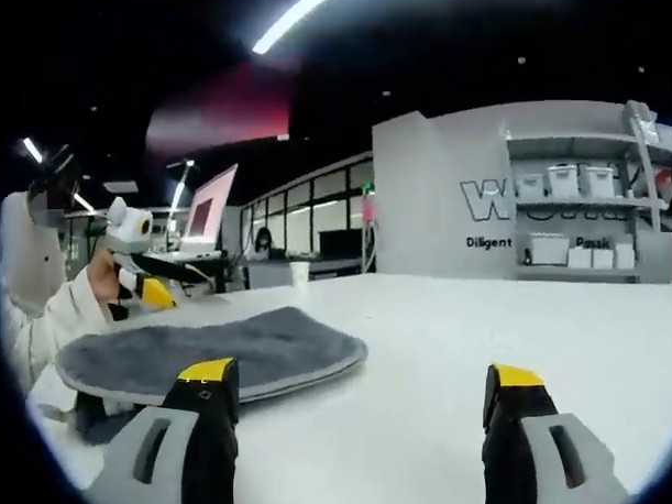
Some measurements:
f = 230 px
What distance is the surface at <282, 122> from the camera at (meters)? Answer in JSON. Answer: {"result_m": 0.56}
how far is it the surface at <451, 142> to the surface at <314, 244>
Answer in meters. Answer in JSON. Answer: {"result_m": 3.29}
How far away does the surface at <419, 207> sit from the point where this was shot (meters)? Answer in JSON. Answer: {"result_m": 2.62}
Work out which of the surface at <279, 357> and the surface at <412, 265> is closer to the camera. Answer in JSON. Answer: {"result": "surface at <279, 357>"}
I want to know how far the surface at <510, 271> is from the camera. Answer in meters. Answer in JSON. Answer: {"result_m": 1.93}
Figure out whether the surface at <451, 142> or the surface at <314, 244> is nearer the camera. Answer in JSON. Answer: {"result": "surface at <451, 142>"}
